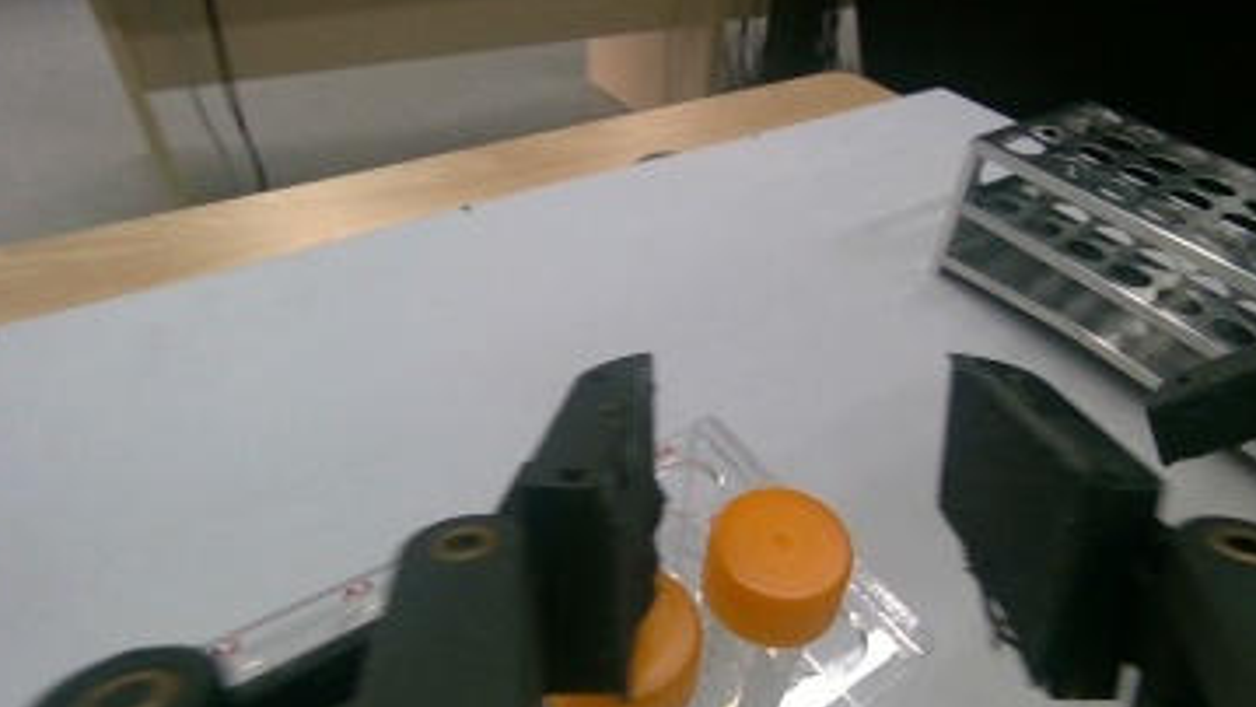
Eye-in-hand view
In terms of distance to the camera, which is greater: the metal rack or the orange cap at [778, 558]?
metal rack
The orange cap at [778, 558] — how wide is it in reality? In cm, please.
1.9
